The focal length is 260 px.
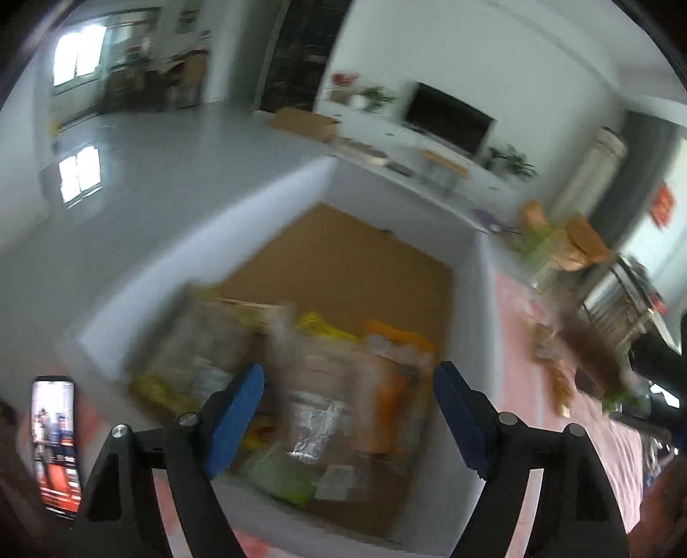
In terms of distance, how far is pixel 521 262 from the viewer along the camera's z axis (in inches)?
71.97

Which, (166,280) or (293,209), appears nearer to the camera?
(166,280)

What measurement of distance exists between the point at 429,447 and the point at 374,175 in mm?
394

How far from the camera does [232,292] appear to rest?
0.897 feet

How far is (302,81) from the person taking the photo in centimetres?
213.3

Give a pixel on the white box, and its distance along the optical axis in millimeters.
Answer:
(481,301), 276 millimeters

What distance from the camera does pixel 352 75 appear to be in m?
2.06

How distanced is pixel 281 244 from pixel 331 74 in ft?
9.40

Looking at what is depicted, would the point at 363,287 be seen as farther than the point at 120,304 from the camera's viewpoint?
Yes

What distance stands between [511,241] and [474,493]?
2348 millimetres

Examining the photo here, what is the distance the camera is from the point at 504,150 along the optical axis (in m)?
2.02

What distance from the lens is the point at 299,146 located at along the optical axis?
2.05m

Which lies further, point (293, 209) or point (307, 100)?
point (307, 100)

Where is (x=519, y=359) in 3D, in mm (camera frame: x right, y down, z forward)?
(297, 111, 376)

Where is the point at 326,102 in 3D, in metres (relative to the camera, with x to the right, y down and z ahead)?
(-0.216, -2.008, 2.224)

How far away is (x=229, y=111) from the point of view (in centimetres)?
245.0

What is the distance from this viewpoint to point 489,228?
78.03 inches

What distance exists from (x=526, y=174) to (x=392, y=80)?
5.457ft
